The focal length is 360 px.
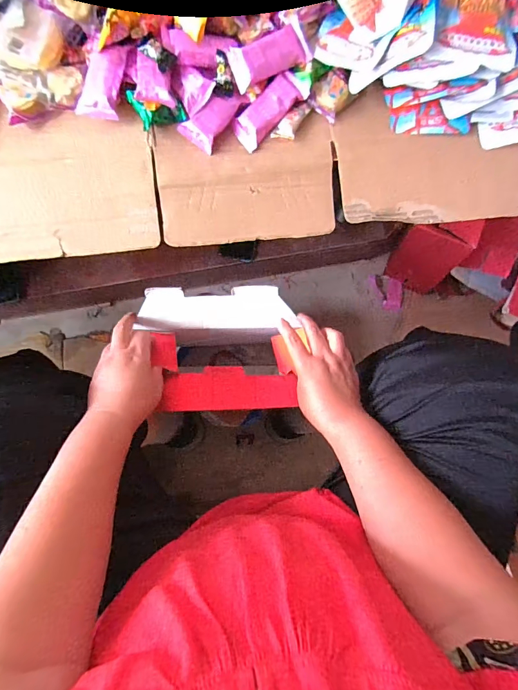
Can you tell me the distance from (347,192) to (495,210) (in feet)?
0.658

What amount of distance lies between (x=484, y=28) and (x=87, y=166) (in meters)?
0.470

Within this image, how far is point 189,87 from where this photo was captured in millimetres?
415

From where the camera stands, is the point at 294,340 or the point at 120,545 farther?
the point at 120,545

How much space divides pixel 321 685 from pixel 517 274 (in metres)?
0.835

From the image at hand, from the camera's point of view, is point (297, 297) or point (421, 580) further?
point (297, 297)

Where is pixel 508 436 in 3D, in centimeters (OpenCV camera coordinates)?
(26.4, 9.6, 38.4)

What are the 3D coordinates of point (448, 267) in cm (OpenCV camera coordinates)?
(39.7, -16.2, 75.8)

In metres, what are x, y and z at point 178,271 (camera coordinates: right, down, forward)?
(-0.177, -0.163, 0.802)

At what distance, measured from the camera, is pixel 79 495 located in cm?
33.4

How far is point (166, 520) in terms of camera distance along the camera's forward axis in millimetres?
645

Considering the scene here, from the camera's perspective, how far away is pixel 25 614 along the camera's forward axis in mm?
270

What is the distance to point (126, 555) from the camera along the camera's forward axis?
1.951 feet

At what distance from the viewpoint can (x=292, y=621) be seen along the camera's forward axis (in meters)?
0.251

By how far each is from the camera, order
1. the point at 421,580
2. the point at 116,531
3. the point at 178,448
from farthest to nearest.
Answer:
the point at 178,448 → the point at 116,531 → the point at 421,580

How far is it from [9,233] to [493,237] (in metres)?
0.881

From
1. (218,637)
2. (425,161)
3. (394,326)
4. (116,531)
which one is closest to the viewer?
(218,637)

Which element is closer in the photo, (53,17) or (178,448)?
(53,17)

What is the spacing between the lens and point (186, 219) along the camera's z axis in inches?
17.84

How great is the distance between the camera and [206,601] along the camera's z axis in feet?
0.916

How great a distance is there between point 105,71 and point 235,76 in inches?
5.71

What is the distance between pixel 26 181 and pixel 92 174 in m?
0.076

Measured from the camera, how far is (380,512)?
36.8 cm
